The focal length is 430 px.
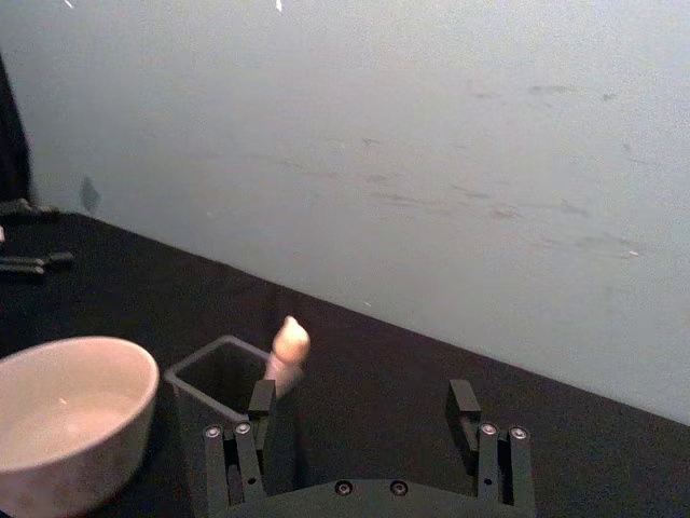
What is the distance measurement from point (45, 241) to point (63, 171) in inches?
7.90

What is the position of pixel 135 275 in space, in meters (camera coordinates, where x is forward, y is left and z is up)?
(0.615, 0.301, -0.024)

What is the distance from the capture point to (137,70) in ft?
2.110

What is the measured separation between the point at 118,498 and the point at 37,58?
82.0 centimetres

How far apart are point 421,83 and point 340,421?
13.33 inches

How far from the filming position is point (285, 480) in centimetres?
26.5

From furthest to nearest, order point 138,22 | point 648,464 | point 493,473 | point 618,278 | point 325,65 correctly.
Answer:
point 138,22 > point 325,65 > point 618,278 > point 648,464 > point 493,473

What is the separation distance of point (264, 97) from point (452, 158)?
25.5 centimetres

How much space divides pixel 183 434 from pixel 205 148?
0.470 m

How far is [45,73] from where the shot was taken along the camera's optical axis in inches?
30.28

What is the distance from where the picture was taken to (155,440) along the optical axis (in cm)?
33.7

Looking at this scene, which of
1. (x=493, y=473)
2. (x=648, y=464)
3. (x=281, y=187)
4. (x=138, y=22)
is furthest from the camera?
(x=138, y=22)

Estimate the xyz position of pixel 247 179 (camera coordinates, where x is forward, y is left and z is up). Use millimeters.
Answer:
(598, 134, 112)

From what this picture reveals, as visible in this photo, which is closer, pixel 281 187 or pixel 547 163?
pixel 547 163

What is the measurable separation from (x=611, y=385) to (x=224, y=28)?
0.607 metres

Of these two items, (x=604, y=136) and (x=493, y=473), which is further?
(x=604, y=136)

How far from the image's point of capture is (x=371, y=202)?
50.5 centimetres

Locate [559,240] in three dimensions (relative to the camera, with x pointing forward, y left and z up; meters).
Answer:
(0.410, -0.210, 0.019)

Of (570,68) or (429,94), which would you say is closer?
(570,68)

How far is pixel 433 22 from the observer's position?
407 millimetres

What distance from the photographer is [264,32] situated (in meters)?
0.508

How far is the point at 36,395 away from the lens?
331 millimetres

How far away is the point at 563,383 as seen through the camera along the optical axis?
17.27 inches
